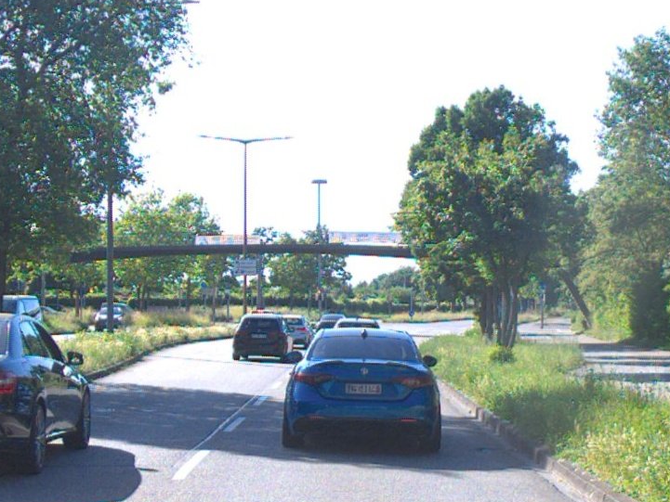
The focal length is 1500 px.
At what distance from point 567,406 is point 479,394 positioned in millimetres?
8186

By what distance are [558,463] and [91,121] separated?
54.4ft

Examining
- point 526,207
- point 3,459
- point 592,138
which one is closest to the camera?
point 3,459

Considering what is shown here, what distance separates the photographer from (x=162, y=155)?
3091 centimetres

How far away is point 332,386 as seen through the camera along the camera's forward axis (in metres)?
16.7

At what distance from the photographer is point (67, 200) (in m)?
32.7

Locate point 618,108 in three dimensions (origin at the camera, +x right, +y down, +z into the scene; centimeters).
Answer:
(1287, -618, 6818)

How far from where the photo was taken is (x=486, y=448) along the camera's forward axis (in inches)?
735

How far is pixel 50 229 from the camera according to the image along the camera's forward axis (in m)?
30.4

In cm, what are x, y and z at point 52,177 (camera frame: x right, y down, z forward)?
(-547, -135, 2936)

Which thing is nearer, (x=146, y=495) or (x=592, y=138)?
(x=146, y=495)

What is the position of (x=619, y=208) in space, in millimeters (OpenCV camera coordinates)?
(13290, -1915, 69854)

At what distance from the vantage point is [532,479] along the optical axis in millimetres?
14743

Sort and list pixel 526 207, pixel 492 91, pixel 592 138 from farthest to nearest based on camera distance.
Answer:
pixel 492 91, pixel 592 138, pixel 526 207

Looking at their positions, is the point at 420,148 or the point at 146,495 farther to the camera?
the point at 420,148

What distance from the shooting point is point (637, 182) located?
66523 mm

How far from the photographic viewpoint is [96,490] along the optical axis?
43.2ft

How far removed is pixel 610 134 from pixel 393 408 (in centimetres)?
5386

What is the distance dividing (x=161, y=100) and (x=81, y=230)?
4.05 metres

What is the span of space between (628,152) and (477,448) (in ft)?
164

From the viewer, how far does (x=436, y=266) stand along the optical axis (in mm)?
71983

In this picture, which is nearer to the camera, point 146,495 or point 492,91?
point 146,495

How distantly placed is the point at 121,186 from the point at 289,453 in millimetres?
16202
